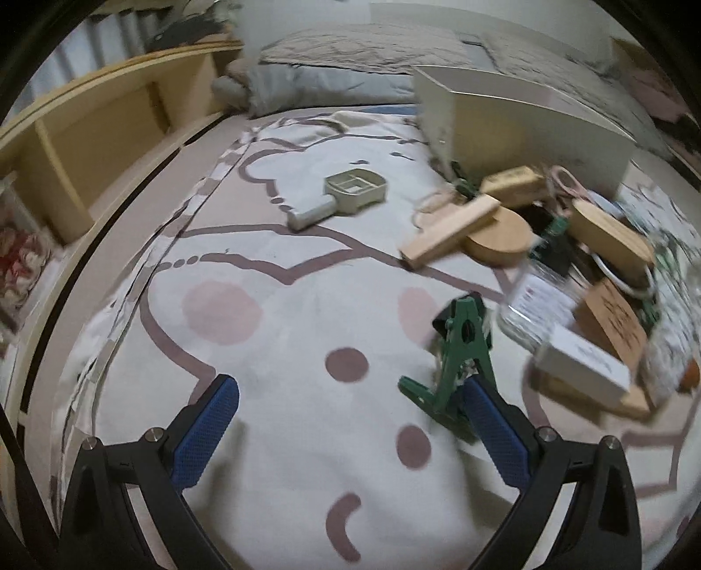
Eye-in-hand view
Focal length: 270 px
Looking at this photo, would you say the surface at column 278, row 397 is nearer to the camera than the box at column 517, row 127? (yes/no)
Yes
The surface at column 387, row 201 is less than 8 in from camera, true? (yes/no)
No
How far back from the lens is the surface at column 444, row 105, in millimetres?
~226 mm
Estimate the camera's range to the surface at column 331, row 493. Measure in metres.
~0.097 m
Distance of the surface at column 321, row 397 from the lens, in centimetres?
~13.1 cm
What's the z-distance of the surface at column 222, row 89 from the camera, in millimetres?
~589 mm
